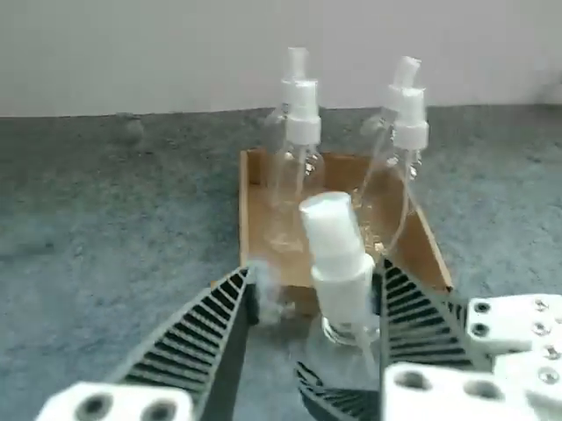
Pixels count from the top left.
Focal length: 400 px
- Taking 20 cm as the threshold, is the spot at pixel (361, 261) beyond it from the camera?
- no
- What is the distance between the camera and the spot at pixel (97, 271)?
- 31.3 cm
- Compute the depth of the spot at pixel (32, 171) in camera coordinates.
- 38.7 cm
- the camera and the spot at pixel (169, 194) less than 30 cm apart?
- no
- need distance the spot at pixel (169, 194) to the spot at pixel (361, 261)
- 28.4 cm
